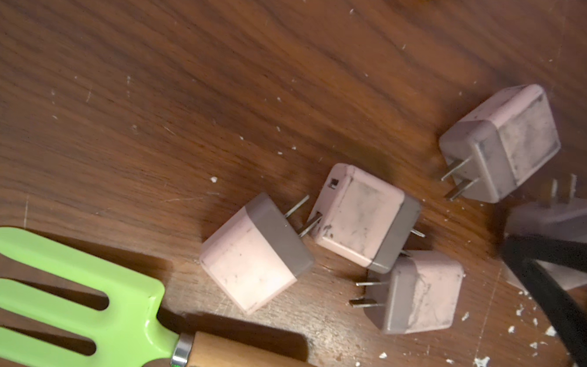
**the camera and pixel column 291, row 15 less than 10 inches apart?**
Yes.

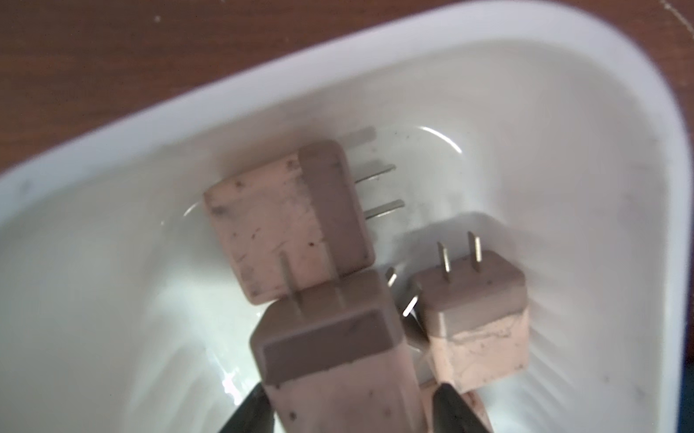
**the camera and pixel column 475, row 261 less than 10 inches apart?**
Yes.

